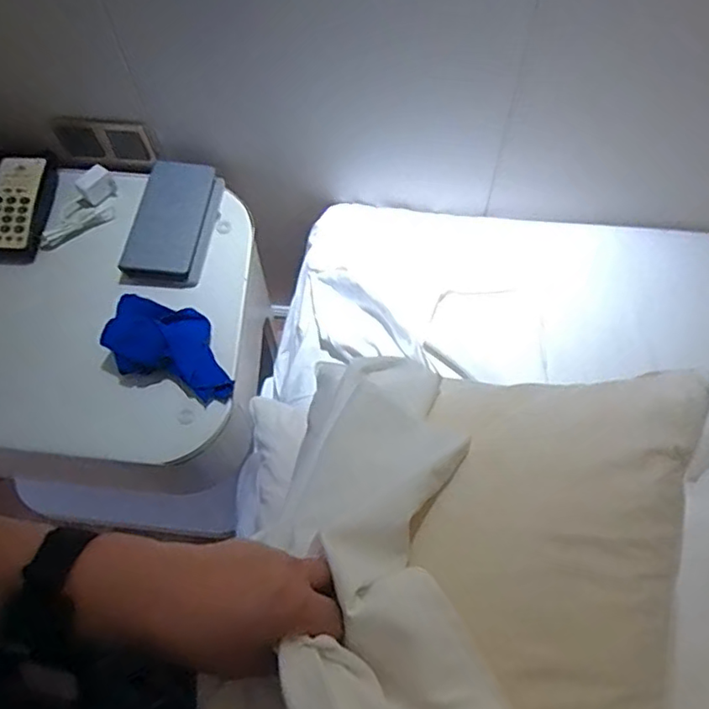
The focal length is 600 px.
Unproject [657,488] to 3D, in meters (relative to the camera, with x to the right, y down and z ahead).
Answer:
(0.259, 0.114, 0.513)

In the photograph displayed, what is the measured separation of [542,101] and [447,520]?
2.463ft

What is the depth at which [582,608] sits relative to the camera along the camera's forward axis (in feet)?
1.515

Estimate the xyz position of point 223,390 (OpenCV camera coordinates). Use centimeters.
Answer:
(-20.0, 5.4, 91.3)

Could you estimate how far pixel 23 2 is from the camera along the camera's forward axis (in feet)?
2.905

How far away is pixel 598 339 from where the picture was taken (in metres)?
1.043

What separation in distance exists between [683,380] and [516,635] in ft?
0.950

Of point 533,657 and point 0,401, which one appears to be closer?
point 533,657

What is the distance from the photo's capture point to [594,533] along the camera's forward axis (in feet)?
1.571

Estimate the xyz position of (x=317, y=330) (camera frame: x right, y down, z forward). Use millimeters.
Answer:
(-63, -41, 1018)

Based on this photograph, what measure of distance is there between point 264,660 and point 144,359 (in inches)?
24.46

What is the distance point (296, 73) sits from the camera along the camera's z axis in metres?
1.058

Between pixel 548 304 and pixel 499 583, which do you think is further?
pixel 548 304

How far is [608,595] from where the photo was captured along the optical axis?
0.471m

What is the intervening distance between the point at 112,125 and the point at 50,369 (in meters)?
0.454

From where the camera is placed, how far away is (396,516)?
1.468 feet

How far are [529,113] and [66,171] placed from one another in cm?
83.0

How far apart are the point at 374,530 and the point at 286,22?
829 mm

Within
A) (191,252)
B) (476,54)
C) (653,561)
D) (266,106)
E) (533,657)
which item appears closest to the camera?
(533,657)

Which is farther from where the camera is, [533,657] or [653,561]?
[653,561]

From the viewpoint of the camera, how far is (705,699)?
2.411ft

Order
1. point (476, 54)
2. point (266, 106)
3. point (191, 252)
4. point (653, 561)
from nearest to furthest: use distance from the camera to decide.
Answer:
1. point (653, 561)
2. point (476, 54)
3. point (191, 252)
4. point (266, 106)

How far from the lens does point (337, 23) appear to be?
93.1cm
